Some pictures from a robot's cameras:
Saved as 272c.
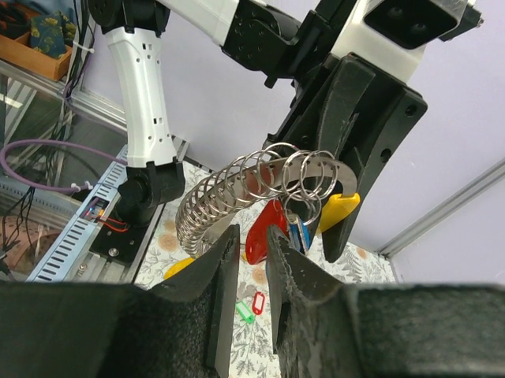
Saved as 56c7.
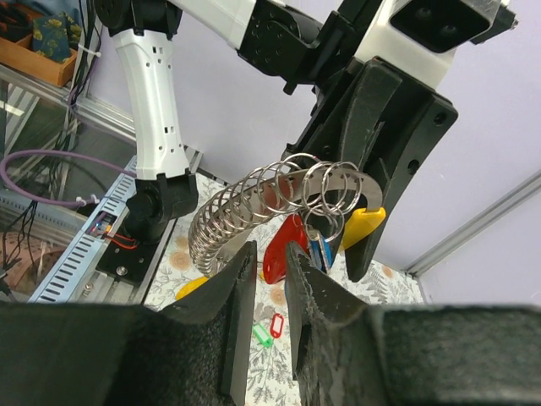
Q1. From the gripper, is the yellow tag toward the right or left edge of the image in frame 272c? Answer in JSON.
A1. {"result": "right"}

